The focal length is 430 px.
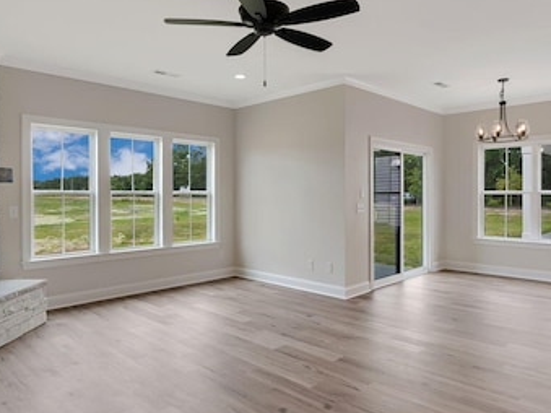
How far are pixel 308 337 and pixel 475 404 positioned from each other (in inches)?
63.5

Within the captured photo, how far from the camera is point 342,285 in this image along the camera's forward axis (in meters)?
5.53

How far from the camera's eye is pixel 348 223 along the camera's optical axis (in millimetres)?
5509

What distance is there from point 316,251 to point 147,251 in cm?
231

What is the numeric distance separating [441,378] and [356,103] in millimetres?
3558

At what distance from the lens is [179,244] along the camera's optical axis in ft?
20.6

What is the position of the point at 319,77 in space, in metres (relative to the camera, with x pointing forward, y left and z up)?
(5.35, -0.56, 1.65)

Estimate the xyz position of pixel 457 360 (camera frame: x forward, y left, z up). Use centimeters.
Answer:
(352, -149, -125)

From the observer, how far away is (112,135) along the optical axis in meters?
5.57

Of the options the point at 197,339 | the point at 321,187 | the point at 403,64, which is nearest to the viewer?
the point at 197,339

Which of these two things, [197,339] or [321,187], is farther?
[321,187]

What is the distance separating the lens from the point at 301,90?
5.86 meters

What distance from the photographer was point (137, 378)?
3.20m

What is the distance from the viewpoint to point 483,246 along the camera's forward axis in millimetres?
7146

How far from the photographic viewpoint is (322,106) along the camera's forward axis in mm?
5655

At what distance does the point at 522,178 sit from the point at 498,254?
129 centimetres

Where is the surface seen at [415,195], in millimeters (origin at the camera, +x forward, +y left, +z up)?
(7119, -2348, 187)

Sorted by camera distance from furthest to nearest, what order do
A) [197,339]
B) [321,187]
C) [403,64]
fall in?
[321,187] > [403,64] > [197,339]

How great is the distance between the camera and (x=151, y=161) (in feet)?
19.8

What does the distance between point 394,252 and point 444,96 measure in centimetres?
252

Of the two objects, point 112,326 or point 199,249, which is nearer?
point 112,326

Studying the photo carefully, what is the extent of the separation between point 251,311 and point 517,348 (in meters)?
2.67

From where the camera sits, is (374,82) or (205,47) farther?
(374,82)
